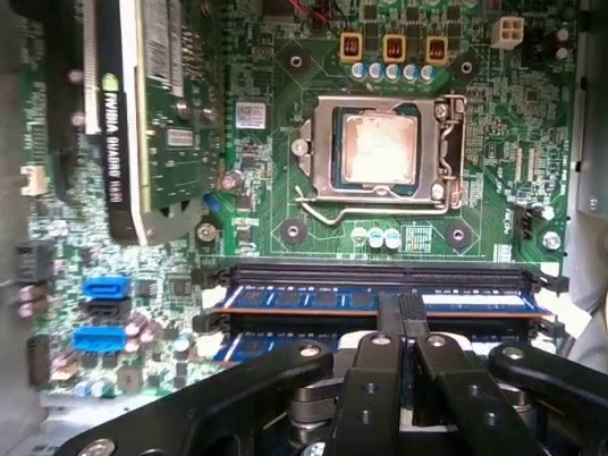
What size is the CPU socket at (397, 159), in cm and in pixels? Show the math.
Real size ≈ 7.3 cm
Endpoints: (297, 160), (462, 159)
Size in pixels = √((462 − 297)² + (160 − 159)²) = 165 px
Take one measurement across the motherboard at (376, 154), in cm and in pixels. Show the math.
Real size ≈ 24.4 cm
Endpoints: (26, 154), (570, 154)
Size in pixels = 570 − 26 = 544 px
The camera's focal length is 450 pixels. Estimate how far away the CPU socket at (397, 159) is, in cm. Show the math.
Depth = focal length × real size ÷ size in pixels = 450 × 7.3 ÷ 165 = 19.9 cm
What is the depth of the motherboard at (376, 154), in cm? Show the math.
Depth = focal length × real size ÷ size in pixels = 450 × 24.4 ÷ 544 = 20.2 cm
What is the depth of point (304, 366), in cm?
10.7
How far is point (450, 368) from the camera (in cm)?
10.4
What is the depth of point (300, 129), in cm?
19.9
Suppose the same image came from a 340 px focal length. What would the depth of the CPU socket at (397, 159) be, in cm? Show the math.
Depth = focal length × real size ÷ size in pixels = 340 × 7.3 ÷ 165 = 15.0 cm
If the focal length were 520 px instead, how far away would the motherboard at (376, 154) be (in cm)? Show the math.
Depth = focal length × real size ÷ size in pixels = 520 × 24.4 ÷ 544 = 23.3 cm
